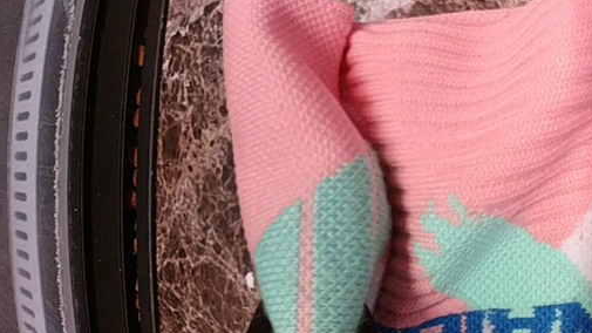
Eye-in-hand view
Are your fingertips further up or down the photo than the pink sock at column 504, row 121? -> down
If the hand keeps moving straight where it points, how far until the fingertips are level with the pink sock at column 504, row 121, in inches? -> 0.6
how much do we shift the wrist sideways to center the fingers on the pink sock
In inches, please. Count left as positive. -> -1.5
